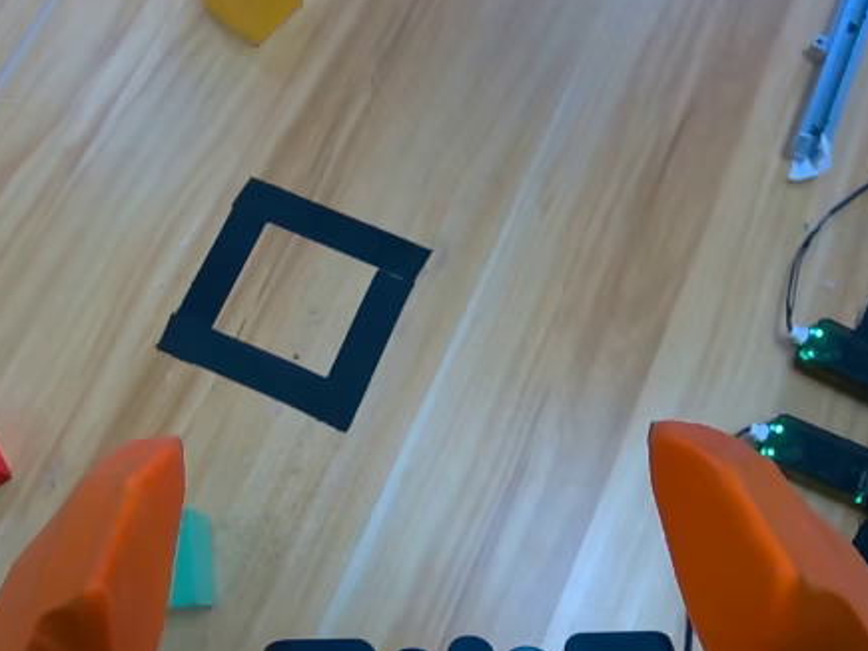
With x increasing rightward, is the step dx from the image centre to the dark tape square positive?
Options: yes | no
no
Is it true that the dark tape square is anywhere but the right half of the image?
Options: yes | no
yes
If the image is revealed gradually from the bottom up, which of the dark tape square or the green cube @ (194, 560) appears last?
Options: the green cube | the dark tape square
the dark tape square
